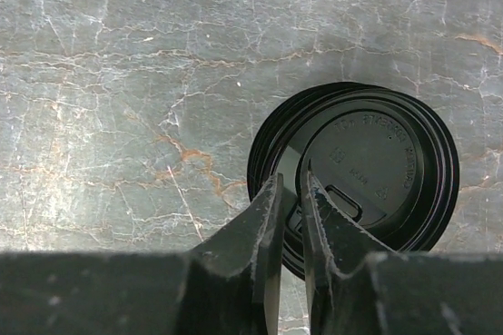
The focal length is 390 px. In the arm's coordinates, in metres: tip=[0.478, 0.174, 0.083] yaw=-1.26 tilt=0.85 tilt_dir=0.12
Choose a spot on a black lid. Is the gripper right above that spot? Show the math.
Black lid: pixel (359, 128)
Going straight down, the gripper lands at: (267, 162)
Gap right in the image ≈ 0.036 m
Gap up in the image ≈ 0.020 m
Image right, in the arm's axes = (cos(yaw), sin(yaw)) = (cos(-1.26), sin(-1.26)) = (0.306, -0.952)
Image up, in the arm's axes = (-sin(yaw), cos(yaw)) = (0.952, 0.306)
Move = gap right · image right + gap up · image up = 0.036 · (0.306, -0.952) + 0.020 · (0.952, 0.306) = (0.030, -0.028) m
New position = tip + move = (0.478, 0.174) + (0.030, -0.028) = (0.508, 0.146) m
Distance to move = √(0.030² + (-0.028)²) = 0.041 m
Lined up (within 0.02 m)? 0.041 ≥ 0.02, so no
